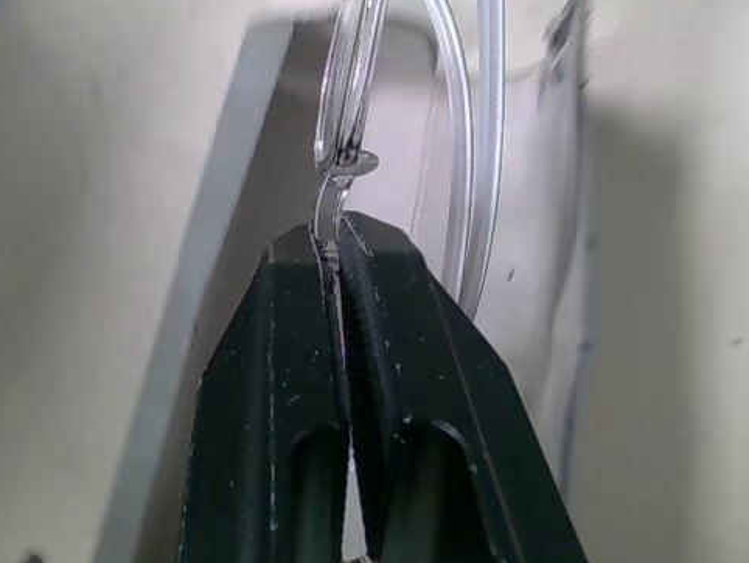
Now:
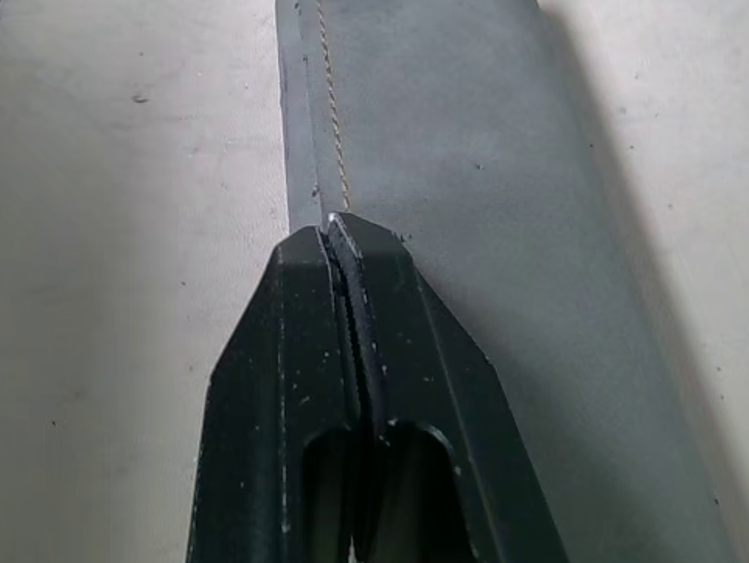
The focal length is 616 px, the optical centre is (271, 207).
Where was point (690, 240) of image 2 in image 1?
hidden
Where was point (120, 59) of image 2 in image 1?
[93, 51]
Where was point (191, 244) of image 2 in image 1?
[93, 216]
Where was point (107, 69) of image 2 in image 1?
[82, 57]
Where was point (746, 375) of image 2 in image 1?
hidden
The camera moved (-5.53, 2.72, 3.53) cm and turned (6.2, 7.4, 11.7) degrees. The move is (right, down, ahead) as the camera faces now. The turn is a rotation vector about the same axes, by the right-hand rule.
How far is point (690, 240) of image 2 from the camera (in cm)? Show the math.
Same point in image 1: hidden, so can't triangulate
Depth ≈ 11.4 cm
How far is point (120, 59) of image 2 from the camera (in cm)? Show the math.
Same point in image 1: (93, 51)
Lens distortion: small
Corrected for the turn = (93, 51) rotated by (-6.2, -7.4, -11.7) degrees = (-15, 162)
Disparity in x = -15 - 120 = -135 px
Pixels from centre = -15 - 271 = -286 px
Depth = (focal length * move right - pixels from centre * move ahead) / disparity = (616 * (-5.53) - (-286) * 3.53) / (-135) = (-3406.48 - (-1009.58)) / (-135) = -2396.9 / (-135) = 17.8 cm
